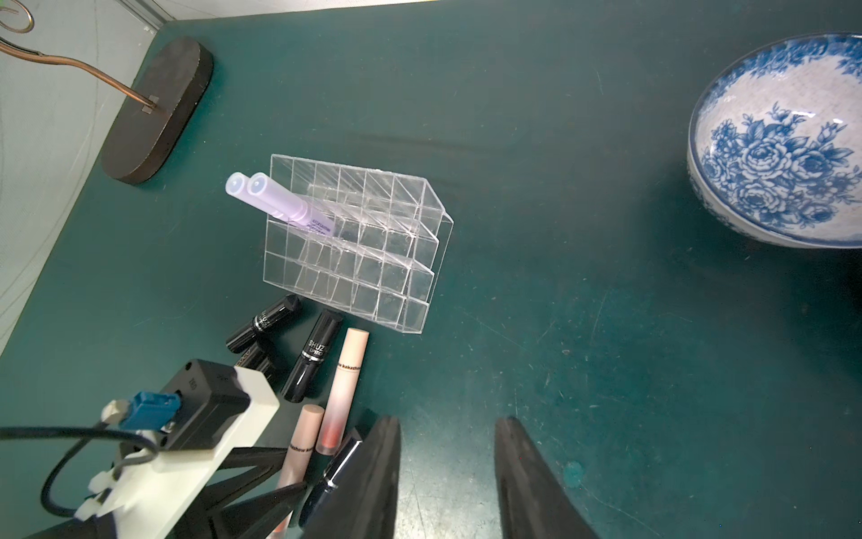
Prompt: remaining gripper advance to the blue-floral bowl seen at x=776, y=118? [cm] Answer in JSON.
Response: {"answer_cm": 14.1}

Prompt: What's the fingertip-to-target distance if the target is the organizer seen at x=369, y=270? [cm] Answer in JSON.
Response: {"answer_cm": 20.2}

Prompt: Q: in the gripper's own frame, how should the end effector translate to align with the blue-floral bowl seen at x=776, y=118? [cm] Answer in JSON. Use signs: + is left and down.
Response: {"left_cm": -20.5, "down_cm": -7.9}

